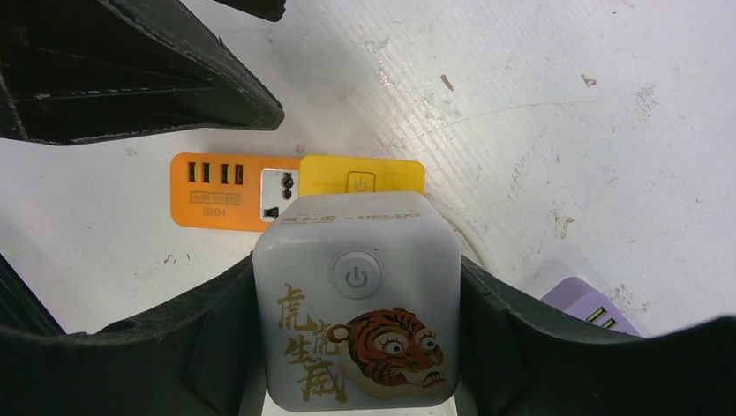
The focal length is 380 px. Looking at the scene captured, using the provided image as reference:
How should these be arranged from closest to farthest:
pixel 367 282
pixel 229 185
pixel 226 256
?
pixel 367 282 < pixel 229 185 < pixel 226 256

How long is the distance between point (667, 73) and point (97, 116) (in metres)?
0.312

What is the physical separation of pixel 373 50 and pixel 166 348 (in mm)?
237

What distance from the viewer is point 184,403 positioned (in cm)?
7.1

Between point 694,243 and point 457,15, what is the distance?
8.71 inches

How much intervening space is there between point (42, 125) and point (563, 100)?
27.0 centimetres

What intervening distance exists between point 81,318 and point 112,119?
254mm

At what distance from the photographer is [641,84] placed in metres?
0.248

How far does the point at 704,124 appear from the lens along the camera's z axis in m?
0.247

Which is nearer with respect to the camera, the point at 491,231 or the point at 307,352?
the point at 307,352

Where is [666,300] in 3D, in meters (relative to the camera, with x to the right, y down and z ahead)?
(0.206, 0.064, 0.261)

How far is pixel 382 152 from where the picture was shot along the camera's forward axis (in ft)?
0.871

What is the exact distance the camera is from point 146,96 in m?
0.121

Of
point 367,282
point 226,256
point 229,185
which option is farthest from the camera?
point 226,256

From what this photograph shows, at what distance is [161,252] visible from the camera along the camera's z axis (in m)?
0.286

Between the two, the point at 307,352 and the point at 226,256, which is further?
the point at 226,256

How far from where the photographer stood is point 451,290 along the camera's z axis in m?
0.102

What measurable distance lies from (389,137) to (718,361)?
0.239 meters

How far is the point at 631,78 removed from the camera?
248mm

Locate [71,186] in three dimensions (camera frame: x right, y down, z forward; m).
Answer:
(-0.224, -0.016, 0.287)

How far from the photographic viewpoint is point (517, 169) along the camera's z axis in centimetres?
26.0

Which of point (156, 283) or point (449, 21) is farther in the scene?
point (156, 283)

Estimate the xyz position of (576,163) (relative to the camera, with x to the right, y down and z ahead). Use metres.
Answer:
(0.140, -0.030, 0.256)
